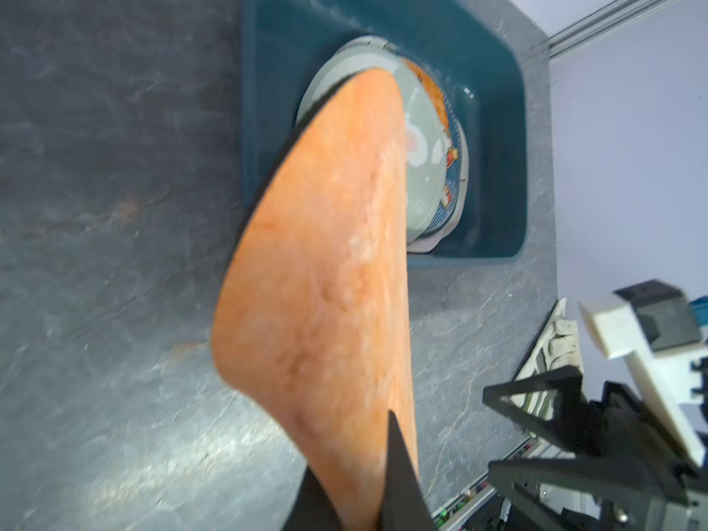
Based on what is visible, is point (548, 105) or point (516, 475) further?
point (548, 105)

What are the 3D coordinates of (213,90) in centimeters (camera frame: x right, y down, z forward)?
(-11.0, -12.9, 22.9)

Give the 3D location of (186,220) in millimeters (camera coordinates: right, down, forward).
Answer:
(-125, -32, 219)

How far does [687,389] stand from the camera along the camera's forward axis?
164mm

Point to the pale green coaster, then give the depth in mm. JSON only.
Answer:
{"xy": [422, 151], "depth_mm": 322}

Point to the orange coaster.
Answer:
(325, 275)

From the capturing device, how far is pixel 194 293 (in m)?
0.222

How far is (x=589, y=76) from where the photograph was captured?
22.47 inches

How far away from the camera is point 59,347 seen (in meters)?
0.178

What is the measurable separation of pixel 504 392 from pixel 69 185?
34.5cm

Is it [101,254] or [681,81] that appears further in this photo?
[681,81]

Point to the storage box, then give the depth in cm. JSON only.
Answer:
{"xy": [496, 138], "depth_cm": 40.9}

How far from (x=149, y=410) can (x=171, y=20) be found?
0.263m

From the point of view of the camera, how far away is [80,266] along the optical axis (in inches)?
7.25

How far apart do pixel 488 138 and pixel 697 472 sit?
1.231 feet

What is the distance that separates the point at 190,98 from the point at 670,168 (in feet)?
2.328

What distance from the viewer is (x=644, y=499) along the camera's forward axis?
13.5cm

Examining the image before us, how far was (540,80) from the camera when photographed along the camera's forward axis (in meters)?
0.584

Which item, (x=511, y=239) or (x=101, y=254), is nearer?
(x=101, y=254)

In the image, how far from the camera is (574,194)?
0.592 meters
